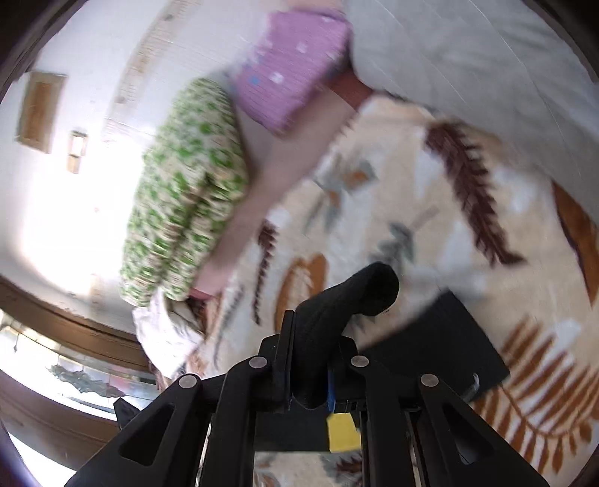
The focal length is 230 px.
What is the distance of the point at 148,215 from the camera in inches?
13.44

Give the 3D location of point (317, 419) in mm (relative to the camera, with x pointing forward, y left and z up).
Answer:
(228, -14, -194)

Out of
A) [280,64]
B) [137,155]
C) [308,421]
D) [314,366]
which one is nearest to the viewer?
[314,366]

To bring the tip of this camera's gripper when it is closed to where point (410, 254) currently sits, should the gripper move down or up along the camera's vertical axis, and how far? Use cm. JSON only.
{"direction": "up", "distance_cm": 4.0}

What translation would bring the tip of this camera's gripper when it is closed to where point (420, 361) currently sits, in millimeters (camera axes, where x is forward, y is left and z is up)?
(36, -97, -52)

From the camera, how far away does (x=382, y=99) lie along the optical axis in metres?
0.304

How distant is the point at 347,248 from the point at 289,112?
0.251 meters

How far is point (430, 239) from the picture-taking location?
204 mm

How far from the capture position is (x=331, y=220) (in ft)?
1.103

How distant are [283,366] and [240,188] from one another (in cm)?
35.1

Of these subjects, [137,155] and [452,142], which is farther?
[137,155]

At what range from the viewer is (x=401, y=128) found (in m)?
0.266

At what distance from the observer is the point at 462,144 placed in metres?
0.189

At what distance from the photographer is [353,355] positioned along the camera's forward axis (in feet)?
0.287

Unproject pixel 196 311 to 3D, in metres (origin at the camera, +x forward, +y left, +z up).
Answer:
(0.652, 0.340, -0.169)

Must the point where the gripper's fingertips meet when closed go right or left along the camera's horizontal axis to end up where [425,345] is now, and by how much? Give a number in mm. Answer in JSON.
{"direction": "right", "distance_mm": 101}

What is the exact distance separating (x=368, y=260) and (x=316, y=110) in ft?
0.958

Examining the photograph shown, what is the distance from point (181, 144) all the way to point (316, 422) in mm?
441

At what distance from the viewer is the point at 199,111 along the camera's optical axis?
329mm

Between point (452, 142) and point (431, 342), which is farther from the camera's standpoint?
point (452, 142)

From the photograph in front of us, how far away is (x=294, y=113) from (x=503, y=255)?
1.209 feet

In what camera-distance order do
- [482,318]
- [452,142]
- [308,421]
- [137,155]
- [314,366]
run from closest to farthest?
[314,366] < [482,318] < [452,142] < [308,421] < [137,155]

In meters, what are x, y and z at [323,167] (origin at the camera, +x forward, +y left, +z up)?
(0.404, -0.034, 0.167)

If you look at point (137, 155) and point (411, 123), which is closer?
point (411, 123)

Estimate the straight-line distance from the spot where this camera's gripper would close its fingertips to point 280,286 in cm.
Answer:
26.3

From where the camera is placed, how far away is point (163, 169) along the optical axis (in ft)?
1.001

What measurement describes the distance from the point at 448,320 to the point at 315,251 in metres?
0.222
